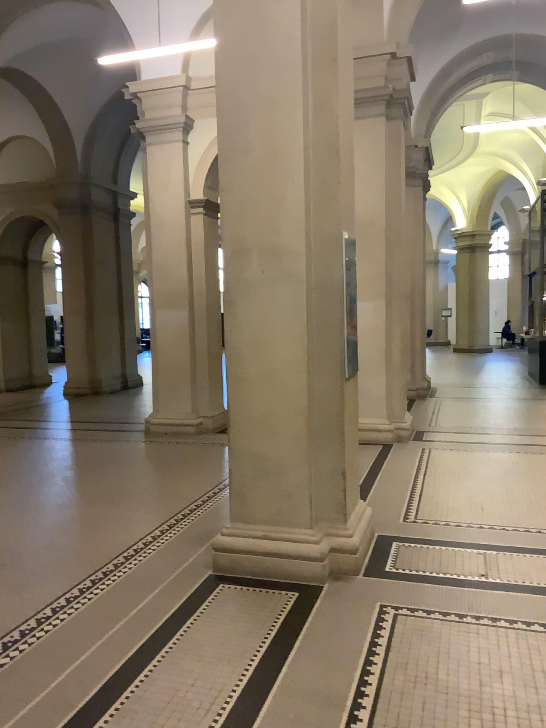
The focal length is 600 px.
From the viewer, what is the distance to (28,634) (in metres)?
3.00

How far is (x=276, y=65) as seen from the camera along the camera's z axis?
11.6 ft

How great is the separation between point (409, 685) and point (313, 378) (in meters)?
1.73

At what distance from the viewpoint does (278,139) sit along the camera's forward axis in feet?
11.7

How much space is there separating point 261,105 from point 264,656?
117 inches

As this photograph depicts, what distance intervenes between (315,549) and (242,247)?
6.11 feet

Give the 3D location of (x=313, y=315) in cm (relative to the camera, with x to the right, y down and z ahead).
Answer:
(25, -24, 366)

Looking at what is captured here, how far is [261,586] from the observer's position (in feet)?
11.5

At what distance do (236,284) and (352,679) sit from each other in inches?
86.3

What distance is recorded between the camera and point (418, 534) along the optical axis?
13.7 feet

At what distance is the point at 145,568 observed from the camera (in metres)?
3.75

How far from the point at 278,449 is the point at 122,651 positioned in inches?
54.9

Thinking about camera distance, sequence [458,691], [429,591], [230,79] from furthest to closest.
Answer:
[230,79] → [429,591] → [458,691]

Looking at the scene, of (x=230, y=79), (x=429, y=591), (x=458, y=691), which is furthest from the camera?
(x=230, y=79)

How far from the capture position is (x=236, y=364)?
3740 mm

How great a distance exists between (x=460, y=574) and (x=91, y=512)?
9.25 feet

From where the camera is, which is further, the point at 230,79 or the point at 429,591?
the point at 230,79

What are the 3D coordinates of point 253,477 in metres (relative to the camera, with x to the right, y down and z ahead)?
(-0.12, 0.76, 3.75)

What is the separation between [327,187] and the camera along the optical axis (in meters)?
3.62

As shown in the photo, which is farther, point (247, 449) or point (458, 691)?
point (247, 449)

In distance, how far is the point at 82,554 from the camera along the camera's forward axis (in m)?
3.98

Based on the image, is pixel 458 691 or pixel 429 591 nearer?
pixel 458 691

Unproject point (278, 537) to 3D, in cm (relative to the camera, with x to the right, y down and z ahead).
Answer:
(4, 111, 371)
